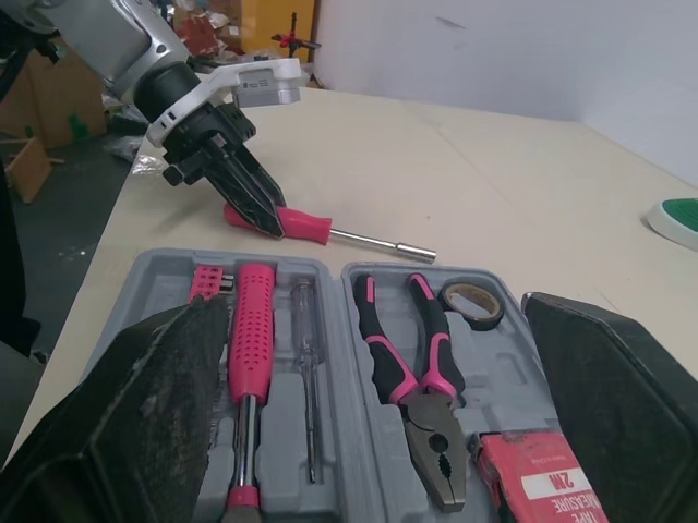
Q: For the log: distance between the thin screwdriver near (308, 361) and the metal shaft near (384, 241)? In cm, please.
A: 14.8 centimeters
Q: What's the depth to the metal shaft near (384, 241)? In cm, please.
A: 35.0 centimeters
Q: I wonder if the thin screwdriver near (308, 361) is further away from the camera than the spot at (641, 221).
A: no
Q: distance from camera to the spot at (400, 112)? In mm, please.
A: 689 millimeters
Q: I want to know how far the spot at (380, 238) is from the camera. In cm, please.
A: 36.1 centimeters
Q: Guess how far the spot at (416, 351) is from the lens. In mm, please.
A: 252 millimeters
